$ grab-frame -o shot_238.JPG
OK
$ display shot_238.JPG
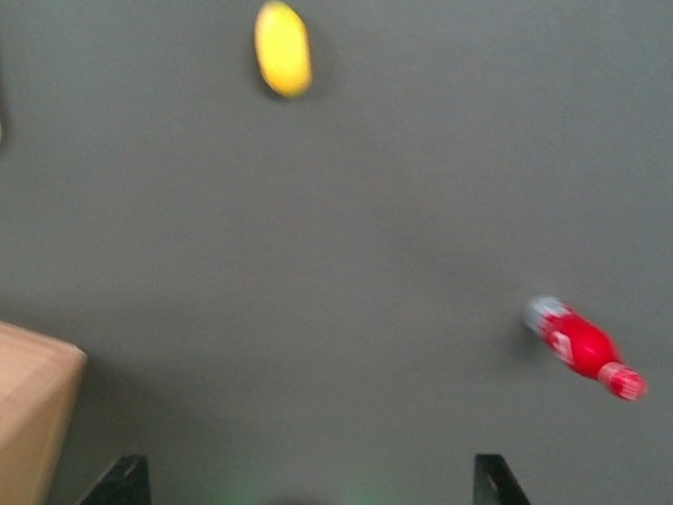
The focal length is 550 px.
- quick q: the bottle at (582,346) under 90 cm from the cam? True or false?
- true
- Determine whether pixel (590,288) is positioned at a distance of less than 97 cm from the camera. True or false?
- true
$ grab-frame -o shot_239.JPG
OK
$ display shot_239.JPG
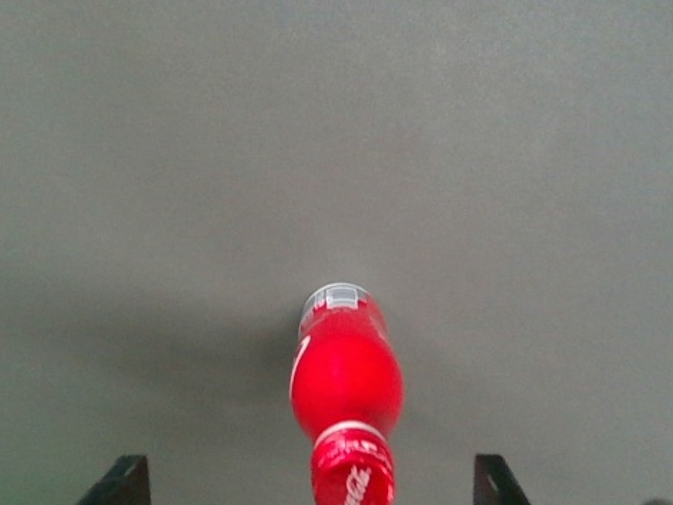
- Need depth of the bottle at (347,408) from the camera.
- 18.9 cm
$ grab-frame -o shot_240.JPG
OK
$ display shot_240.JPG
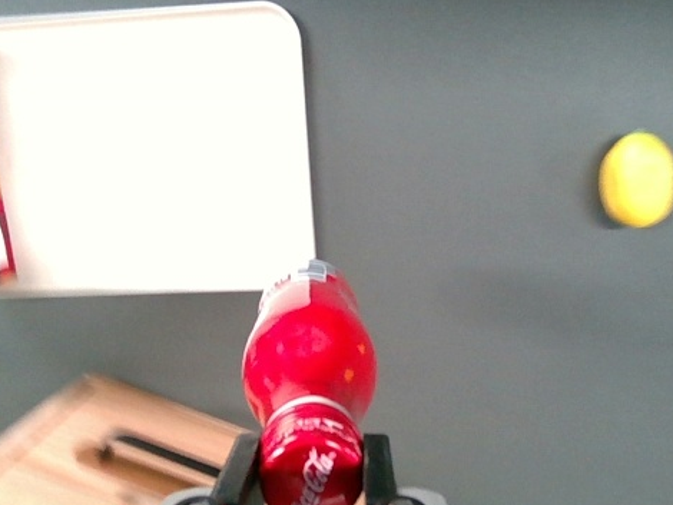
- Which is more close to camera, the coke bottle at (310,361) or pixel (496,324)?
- the coke bottle at (310,361)
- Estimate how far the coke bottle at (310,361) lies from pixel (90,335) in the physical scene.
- 49.4 cm
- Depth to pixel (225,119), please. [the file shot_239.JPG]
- 32.5 cm
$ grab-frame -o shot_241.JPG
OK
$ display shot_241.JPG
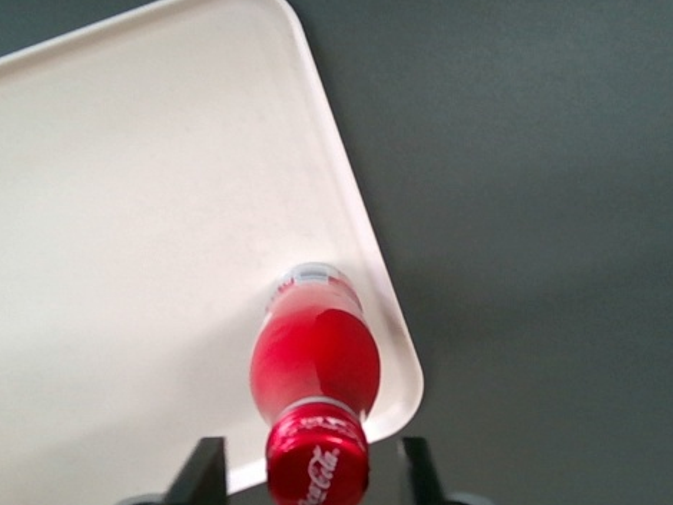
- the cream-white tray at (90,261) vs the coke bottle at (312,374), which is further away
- the cream-white tray
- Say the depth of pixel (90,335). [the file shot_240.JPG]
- 59.0 cm
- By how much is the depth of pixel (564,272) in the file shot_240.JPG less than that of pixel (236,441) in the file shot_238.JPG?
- 14.3 cm
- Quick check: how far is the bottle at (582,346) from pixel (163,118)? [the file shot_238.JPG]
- 48.7 cm
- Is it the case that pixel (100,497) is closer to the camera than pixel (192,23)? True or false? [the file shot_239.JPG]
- true
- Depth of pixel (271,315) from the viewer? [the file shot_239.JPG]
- 34.3 cm
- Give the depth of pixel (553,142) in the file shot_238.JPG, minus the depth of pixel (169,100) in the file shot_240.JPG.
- 8.8 cm
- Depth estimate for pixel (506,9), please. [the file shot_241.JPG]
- 31.0 cm
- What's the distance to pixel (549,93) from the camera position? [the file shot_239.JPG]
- 32.8 cm
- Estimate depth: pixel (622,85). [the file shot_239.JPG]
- 32.9 cm
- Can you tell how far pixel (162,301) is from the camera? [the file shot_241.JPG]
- 31.5 cm
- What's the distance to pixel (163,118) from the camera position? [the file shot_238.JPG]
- 58.8 cm
